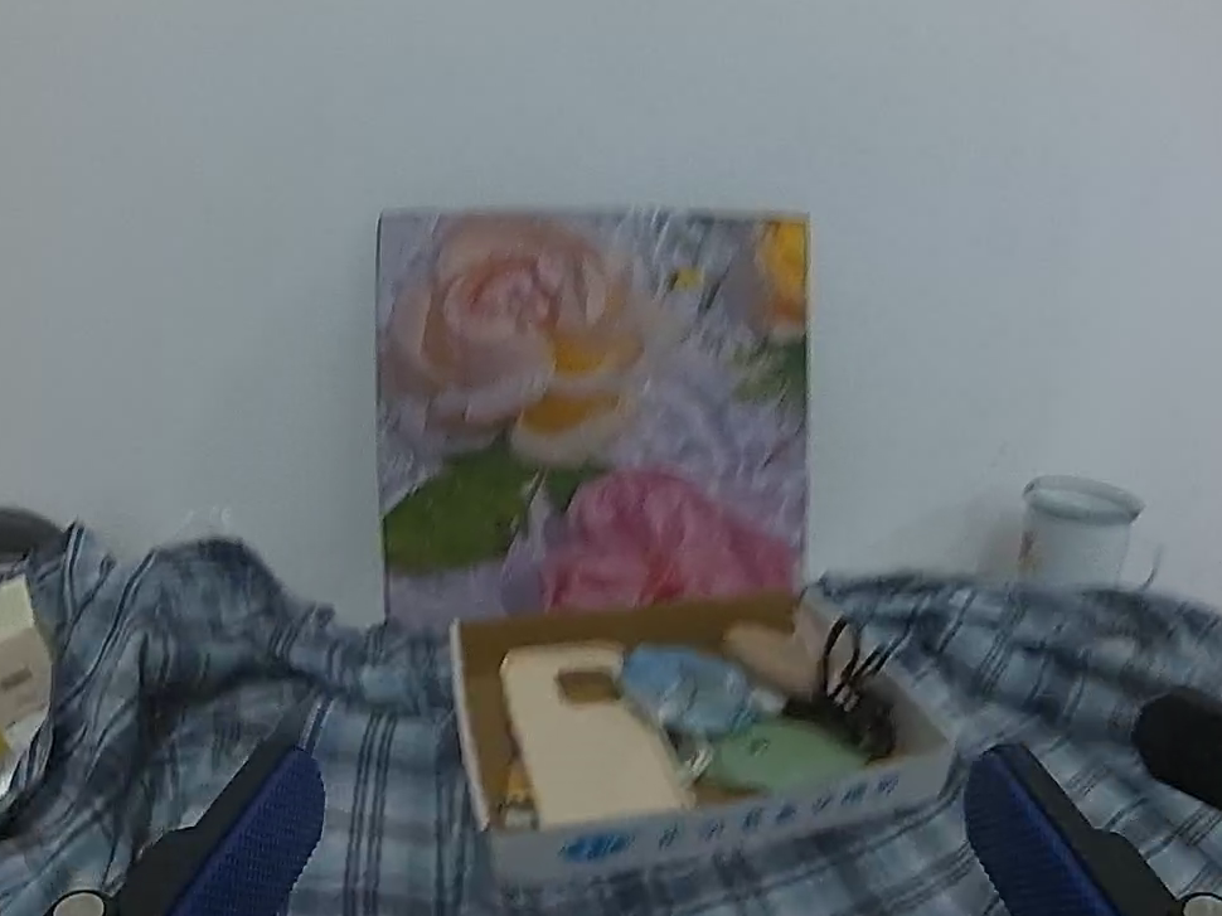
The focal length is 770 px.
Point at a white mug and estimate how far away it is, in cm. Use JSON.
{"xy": [1076, 522], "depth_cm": 54.3}
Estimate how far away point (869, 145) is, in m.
0.54
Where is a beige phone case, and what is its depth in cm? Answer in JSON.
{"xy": [593, 761], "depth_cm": 36.9}
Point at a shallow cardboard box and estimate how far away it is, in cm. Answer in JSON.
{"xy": [908, 778], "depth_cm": 35.5}
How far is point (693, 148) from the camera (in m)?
0.51
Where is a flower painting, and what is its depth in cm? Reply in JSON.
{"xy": [593, 386], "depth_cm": 50.6}
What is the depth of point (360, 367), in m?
0.51
